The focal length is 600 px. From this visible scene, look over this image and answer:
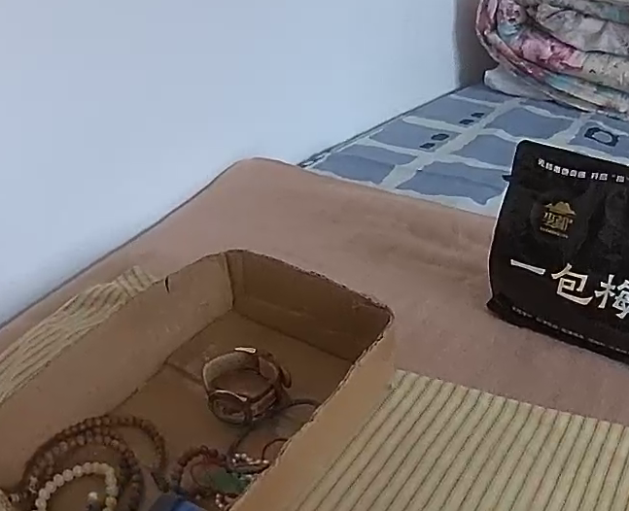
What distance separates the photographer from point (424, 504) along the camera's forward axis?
0.329m

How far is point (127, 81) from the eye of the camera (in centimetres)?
59.9

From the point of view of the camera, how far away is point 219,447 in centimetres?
37.5

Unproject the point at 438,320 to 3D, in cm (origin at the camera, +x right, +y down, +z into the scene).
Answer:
(10.3, 5.4, 48.9)

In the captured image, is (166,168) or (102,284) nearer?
(102,284)

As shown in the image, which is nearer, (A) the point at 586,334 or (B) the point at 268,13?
(A) the point at 586,334

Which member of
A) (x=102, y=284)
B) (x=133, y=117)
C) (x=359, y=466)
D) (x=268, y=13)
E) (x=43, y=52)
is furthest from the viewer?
(x=268, y=13)

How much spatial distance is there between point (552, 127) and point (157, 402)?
831 millimetres

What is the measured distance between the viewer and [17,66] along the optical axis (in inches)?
19.22

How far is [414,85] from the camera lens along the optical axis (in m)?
1.093

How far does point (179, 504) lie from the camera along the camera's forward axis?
10.4 centimetres

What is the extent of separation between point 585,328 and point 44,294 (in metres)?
0.519

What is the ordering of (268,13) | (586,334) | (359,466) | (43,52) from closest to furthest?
(359,466)
(586,334)
(43,52)
(268,13)

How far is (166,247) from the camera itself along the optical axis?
62.2 cm

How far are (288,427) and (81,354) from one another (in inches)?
6.03

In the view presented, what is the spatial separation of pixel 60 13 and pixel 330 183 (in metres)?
0.373

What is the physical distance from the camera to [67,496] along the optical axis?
1.115ft

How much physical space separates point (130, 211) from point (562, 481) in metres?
0.521

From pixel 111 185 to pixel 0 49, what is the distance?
0.663 ft

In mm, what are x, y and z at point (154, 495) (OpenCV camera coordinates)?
(-105, 144, 343)

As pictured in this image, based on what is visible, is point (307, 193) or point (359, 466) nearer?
point (359, 466)

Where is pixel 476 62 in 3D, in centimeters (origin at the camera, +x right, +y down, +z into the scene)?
(35.2, -44.9, 128.6)

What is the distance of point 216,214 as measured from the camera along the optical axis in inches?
26.72
